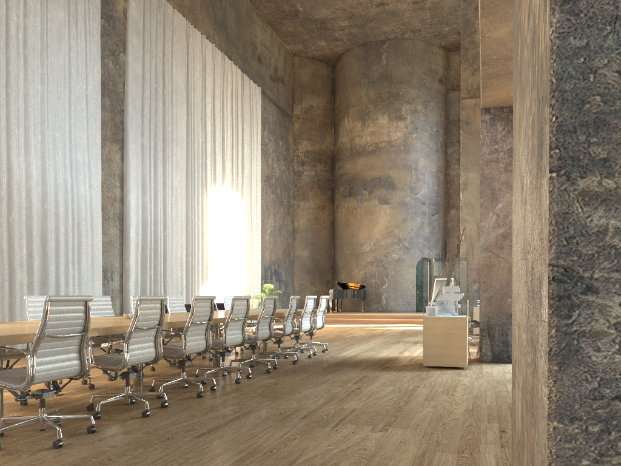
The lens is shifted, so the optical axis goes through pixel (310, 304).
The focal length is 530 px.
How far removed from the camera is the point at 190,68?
1487 centimetres

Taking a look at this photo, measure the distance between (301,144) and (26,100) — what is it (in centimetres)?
1509

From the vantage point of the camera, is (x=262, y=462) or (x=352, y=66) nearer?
(x=262, y=462)

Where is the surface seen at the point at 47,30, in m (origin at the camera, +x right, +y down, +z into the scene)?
(-4.97, -5.20, 10.07)

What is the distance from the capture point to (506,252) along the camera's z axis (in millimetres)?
8011

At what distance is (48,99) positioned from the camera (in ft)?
33.1

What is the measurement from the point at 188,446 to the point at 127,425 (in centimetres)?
87

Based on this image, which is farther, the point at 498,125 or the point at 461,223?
the point at 461,223

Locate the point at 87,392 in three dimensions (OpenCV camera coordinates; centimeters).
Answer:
(-237, 92, 565)

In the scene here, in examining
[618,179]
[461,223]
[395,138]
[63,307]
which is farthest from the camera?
[395,138]

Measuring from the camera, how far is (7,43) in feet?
30.4

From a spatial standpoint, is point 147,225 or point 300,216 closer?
point 147,225

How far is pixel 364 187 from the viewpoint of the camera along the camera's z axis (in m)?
22.4

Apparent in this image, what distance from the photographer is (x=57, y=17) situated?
10.3 metres

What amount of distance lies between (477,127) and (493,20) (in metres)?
9.82

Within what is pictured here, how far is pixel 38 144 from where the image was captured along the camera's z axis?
9928 millimetres

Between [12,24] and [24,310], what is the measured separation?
5011mm

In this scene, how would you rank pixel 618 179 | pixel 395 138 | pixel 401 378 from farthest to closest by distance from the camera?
pixel 395 138
pixel 401 378
pixel 618 179

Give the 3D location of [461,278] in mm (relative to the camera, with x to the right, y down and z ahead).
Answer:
(14702, -2623, 51992)

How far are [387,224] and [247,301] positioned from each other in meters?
16.4

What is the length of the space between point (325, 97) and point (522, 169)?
80.3ft

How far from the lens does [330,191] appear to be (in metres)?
24.4

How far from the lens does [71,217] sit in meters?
10.7
